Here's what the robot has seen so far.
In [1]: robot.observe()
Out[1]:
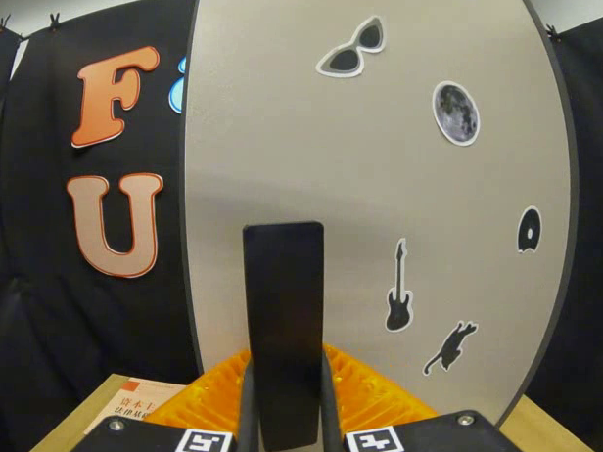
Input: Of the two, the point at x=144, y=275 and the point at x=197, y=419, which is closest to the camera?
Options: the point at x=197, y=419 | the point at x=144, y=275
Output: the point at x=197, y=419
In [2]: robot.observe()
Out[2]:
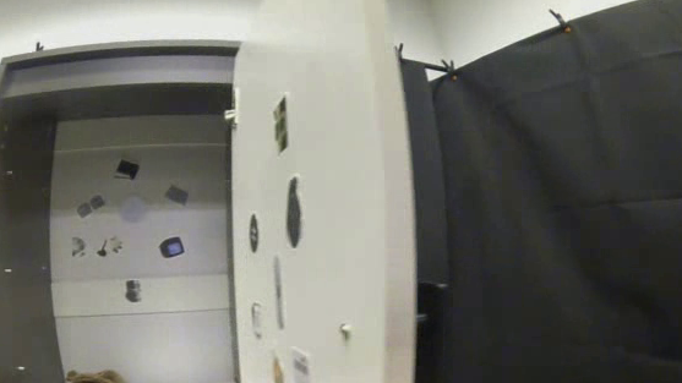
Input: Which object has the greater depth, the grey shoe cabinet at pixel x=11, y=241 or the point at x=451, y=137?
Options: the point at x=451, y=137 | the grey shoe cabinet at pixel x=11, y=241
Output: the point at x=451, y=137
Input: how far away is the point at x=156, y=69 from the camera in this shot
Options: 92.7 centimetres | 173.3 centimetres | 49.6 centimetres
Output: 49.6 centimetres
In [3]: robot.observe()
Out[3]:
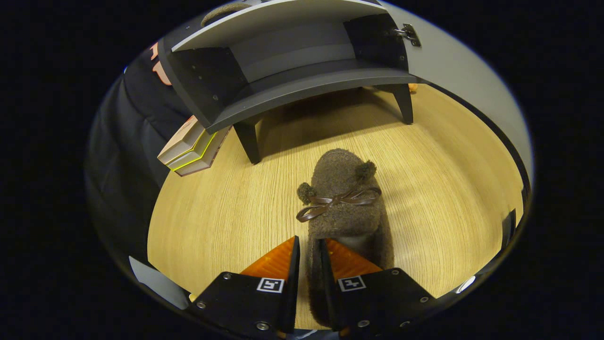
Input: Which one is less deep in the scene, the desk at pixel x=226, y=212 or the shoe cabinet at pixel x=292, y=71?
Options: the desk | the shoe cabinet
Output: the desk
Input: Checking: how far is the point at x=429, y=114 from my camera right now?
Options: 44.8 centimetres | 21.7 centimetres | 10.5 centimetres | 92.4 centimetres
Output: 21.7 centimetres
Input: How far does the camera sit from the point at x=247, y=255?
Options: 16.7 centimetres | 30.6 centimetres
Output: 16.7 centimetres
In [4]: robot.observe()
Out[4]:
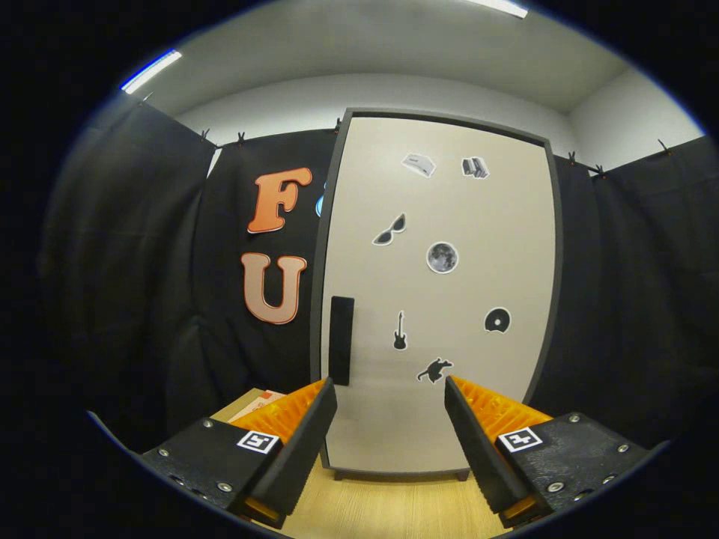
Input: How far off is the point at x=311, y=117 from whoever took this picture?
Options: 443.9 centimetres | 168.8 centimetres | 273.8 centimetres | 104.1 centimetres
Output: 104.1 centimetres
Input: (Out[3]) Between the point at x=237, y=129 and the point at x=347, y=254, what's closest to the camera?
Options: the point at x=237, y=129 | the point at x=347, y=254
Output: the point at x=347, y=254
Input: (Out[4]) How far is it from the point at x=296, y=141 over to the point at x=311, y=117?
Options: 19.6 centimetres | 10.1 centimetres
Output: 19.6 centimetres
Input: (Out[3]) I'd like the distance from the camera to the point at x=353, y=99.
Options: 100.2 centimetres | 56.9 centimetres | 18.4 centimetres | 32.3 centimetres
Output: 32.3 centimetres
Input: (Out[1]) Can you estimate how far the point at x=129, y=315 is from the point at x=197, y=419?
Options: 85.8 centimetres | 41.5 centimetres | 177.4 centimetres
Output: 85.8 centimetres
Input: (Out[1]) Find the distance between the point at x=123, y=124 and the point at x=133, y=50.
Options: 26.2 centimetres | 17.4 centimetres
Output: 26.2 centimetres
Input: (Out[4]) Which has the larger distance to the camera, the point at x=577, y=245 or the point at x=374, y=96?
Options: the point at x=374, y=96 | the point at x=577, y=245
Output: the point at x=374, y=96
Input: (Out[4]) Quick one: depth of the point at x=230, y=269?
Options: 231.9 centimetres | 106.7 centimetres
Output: 106.7 centimetres
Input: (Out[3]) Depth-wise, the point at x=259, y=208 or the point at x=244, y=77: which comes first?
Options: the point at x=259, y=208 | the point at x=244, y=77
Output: the point at x=259, y=208
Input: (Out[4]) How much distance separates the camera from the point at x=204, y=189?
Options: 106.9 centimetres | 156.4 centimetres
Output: 106.9 centimetres
